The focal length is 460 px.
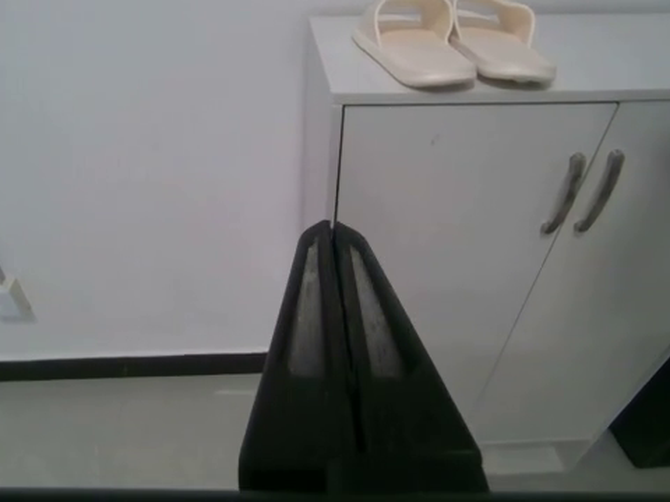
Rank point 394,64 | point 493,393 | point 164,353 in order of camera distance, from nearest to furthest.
point 394,64, point 493,393, point 164,353

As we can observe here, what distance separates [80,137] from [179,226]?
0.183 m

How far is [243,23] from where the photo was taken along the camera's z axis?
1.750 feet

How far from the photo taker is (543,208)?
444mm

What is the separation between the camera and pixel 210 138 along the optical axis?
603 millimetres

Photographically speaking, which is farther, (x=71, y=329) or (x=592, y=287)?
(x=71, y=329)

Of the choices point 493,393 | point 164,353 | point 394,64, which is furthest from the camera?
point 164,353

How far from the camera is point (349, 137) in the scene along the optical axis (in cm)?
35.9

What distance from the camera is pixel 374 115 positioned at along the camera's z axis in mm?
353

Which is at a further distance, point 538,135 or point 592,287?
point 592,287

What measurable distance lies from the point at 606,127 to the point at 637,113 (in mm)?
25

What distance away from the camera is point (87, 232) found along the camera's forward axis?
2.162ft

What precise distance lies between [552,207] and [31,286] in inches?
29.80

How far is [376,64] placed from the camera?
388 mm

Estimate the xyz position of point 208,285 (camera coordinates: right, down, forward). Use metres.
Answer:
(-0.215, 0.058, 0.755)

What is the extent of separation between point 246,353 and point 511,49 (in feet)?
2.245

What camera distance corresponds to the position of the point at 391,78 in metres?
0.364

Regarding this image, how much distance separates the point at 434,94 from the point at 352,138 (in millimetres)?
70

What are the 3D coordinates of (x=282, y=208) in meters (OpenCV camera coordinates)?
(-0.080, -0.064, 0.682)

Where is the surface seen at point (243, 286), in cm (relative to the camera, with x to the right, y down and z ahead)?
(-15.8, 6.1, 76.8)

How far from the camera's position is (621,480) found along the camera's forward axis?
861 mm

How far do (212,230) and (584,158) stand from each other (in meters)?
0.492

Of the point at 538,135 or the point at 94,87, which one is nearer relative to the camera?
the point at 538,135
